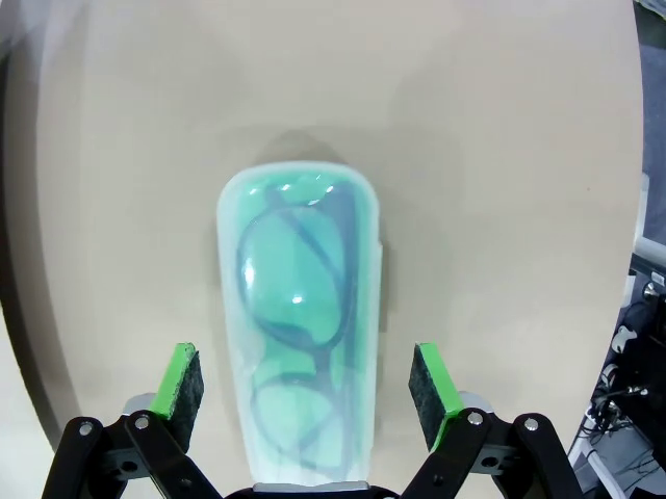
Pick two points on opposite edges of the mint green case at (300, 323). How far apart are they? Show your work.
True size ≈ 7.1 cm
Edges: (226, 328), (379, 318)
Apparent size = √((379 - 226)² + (328 - 318)²) = 153 px
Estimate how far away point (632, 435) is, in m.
1.248
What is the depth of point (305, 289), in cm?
14.7
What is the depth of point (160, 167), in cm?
15.4
